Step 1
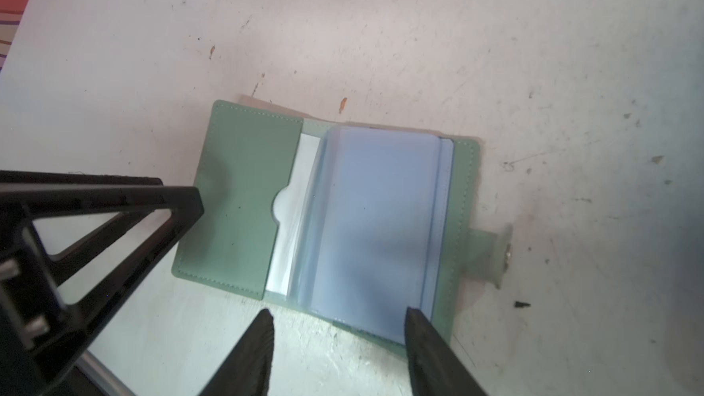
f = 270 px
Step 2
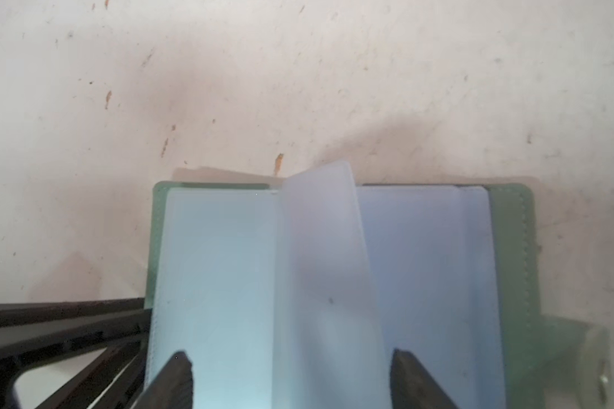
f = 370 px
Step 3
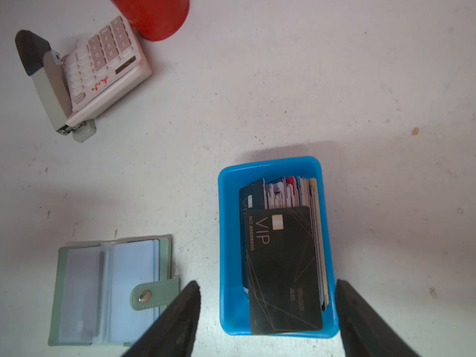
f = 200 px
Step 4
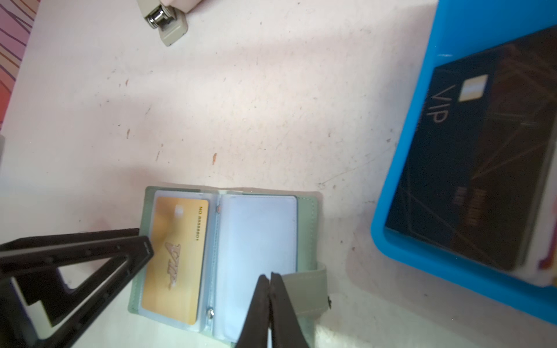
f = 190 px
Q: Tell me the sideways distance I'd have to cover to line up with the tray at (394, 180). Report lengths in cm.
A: Right 6.0 centimeters.
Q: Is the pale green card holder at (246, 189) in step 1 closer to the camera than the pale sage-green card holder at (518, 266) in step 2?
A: No.
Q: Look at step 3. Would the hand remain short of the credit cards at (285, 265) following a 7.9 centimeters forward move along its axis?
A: No.
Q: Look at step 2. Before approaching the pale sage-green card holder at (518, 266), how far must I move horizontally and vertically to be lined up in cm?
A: Right 7.8 centimeters, then up 0.3 centimeters.
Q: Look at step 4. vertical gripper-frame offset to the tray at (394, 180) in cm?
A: Up 4.4 centimeters.
